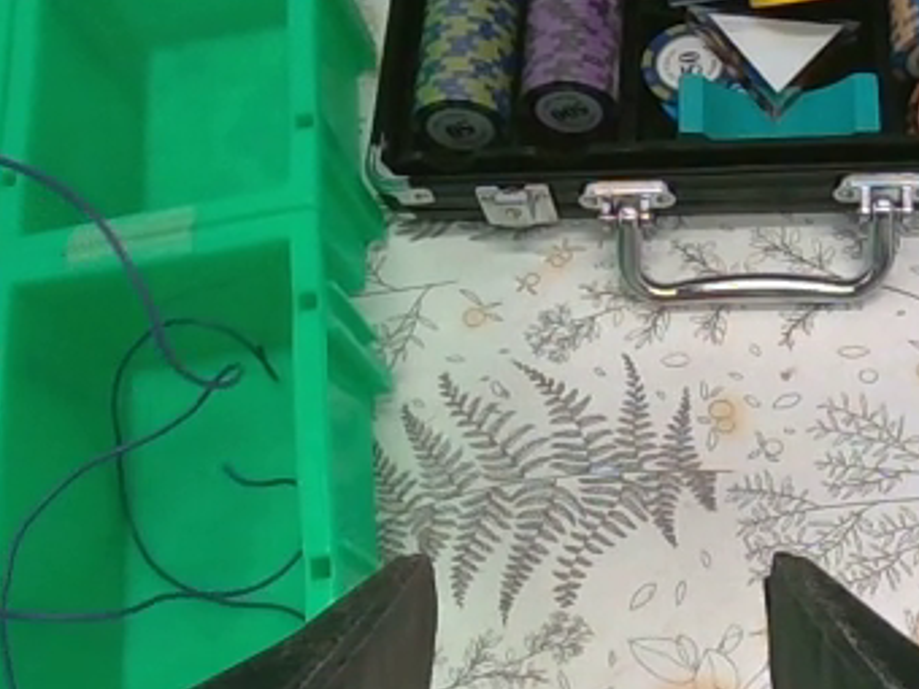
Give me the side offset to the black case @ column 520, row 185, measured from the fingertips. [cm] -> Left by 3.3 centimetres.
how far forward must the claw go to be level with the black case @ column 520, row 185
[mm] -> 253 millimetres.
